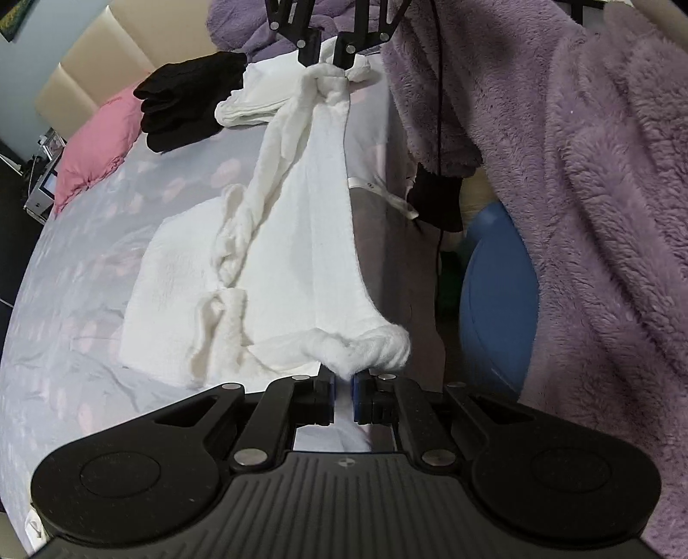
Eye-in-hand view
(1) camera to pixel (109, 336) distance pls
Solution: ~435 millimeters
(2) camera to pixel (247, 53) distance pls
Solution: ~629 millimeters
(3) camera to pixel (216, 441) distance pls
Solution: ~65 millimeters
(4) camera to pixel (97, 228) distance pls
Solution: ~647 millimeters
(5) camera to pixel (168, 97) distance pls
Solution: ~503 millimeters
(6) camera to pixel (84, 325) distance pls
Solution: ~488 millimeters
